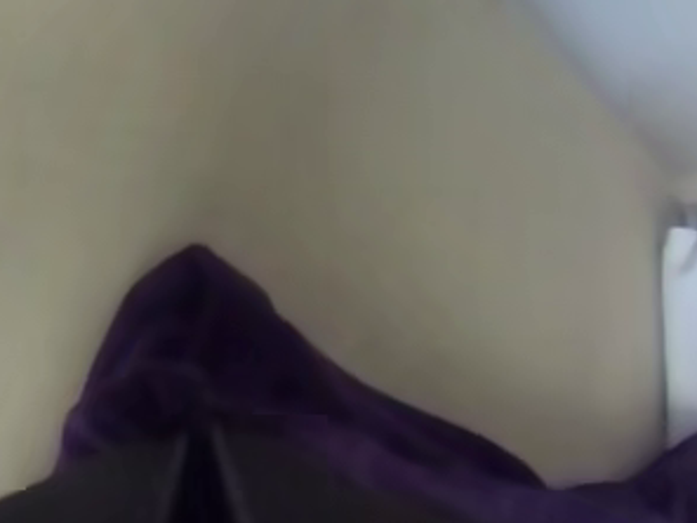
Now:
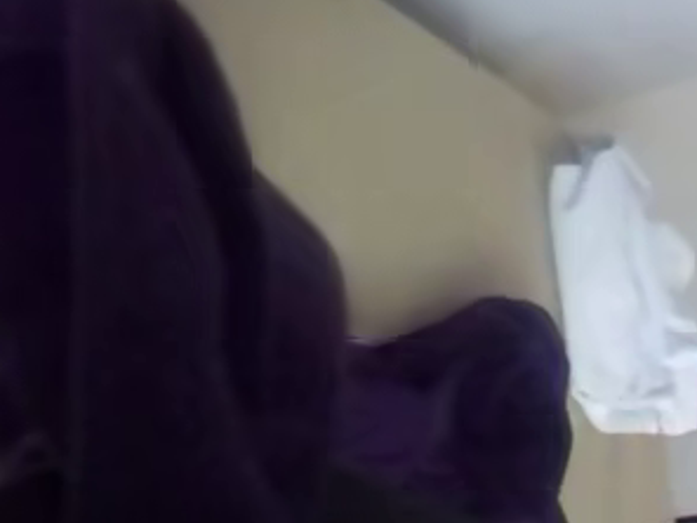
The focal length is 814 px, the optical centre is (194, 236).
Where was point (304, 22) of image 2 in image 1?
[457, 17]
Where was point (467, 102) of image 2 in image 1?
[598, 142]
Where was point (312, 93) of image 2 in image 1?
[462, 98]
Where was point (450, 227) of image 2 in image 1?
[580, 277]
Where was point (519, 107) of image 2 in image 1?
[638, 157]
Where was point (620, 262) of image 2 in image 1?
out of view
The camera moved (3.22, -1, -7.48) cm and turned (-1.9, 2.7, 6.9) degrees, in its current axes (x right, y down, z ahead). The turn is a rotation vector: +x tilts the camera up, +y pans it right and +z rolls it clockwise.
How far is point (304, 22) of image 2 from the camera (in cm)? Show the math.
Match in image 1: (457, 17)
Lens distortion: too large to triangulate
Depth by eye ≈ 43.7 cm
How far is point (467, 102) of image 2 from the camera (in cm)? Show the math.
Match in image 1: (598, 142)
Lens distortion: too large to triangulate
Depth by eye ≈ 57.6 cm
